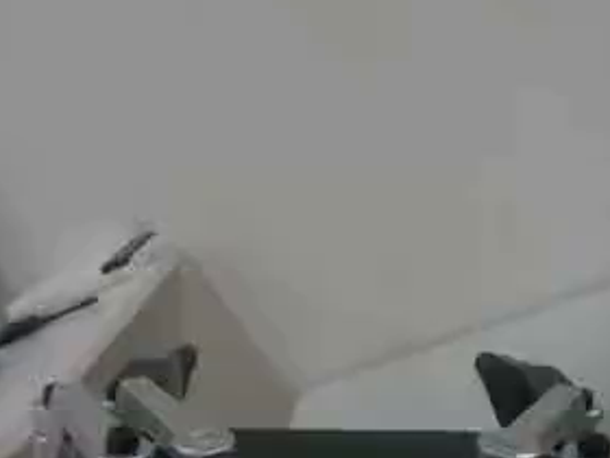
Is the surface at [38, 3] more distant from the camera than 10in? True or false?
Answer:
true
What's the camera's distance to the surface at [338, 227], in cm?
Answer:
Close to 74.4cm.
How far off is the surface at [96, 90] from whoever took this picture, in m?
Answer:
Approximately 0.761m.
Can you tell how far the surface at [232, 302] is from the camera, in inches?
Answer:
It's 31.5in away.
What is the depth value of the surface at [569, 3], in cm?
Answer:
Roughly 62.7cm from the viewpoint.
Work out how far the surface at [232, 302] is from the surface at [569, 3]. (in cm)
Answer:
~45.6cm
